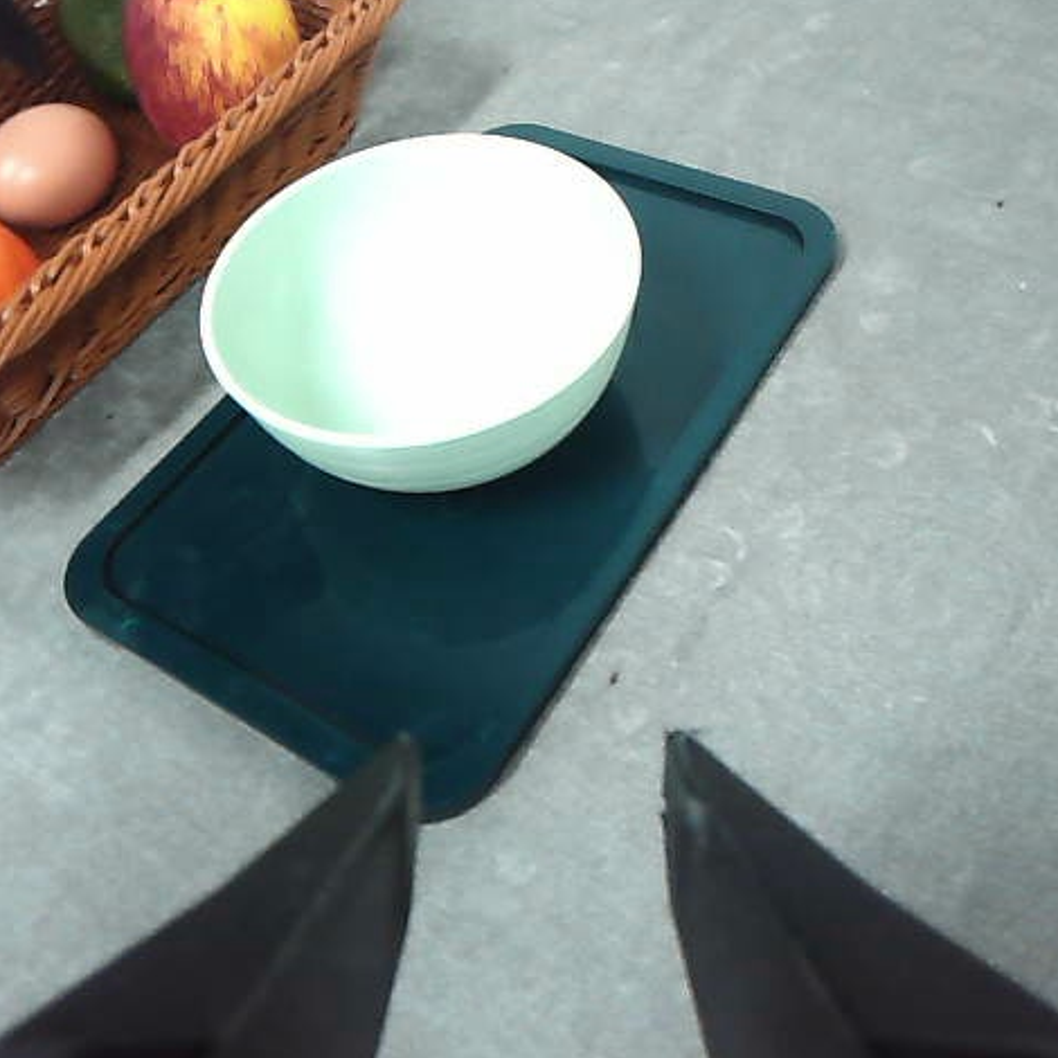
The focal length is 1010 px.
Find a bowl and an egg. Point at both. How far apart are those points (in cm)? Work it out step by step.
Bowl: pixel (415, 318), depth: about 36.1 cm
Egg: pixel (50, 160), depth: about 39.4 cm
Gap across the image: about 15.9 cm
Depth gap = 39.4 - 36.1 = 3.3 cm
Total distance = sqrt(gap across the image^2 + depth gap^2) = sqrt(15.9^2 + 3.3^2) = 16.2 cm
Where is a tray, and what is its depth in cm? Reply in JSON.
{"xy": [345, 615], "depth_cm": 31.2}
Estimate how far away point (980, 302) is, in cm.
35.6
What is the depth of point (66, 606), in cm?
33.1
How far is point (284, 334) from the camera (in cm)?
33.5
